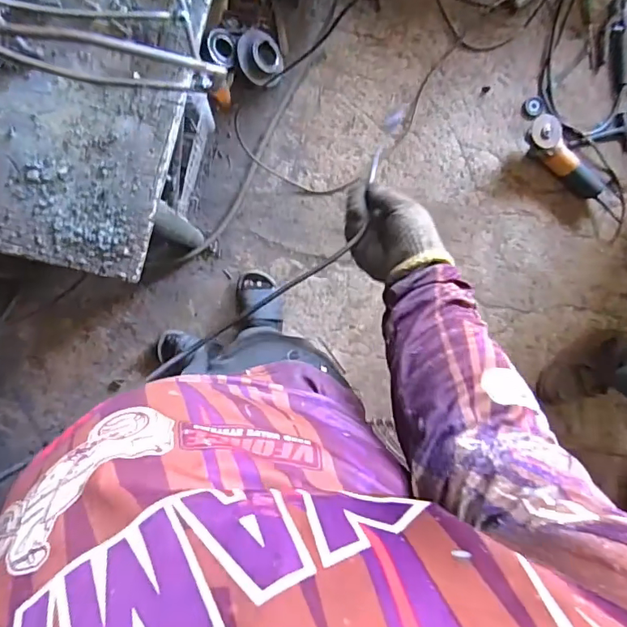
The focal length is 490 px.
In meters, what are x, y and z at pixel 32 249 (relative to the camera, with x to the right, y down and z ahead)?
(-0.212, -0.049, 0.357)

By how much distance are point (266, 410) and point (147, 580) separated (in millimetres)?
163

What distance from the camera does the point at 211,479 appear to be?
0.295 metres

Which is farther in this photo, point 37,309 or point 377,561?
point 37,309

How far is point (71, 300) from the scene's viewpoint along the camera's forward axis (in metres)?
1.212

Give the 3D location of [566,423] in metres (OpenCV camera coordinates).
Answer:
(0.704, 0.298, 1.449)

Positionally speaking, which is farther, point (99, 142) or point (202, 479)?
point (99, 142)

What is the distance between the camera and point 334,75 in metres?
1.238

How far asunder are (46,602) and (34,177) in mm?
277

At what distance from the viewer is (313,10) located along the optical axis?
1.194 m

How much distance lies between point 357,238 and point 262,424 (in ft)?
0.933

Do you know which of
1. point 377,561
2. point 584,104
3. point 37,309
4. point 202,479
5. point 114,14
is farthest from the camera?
point 584,104

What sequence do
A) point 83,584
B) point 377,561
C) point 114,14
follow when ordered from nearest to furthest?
1. point 377,561
2. point 83,584
3. point 114,14

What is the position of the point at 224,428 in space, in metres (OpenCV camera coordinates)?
(-0.060, 0.075, 0.336)

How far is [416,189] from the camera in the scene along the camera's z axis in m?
1.308

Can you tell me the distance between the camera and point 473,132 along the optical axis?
4.273 ft

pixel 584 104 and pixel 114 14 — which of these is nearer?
pixel 114 14

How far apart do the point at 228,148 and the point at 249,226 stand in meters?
0.205

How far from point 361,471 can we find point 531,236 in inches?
48.49

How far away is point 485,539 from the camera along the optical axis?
8.12 inches

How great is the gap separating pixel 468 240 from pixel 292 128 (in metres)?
0.564

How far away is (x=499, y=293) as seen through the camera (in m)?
1.380

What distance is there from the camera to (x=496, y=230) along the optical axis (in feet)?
4.441
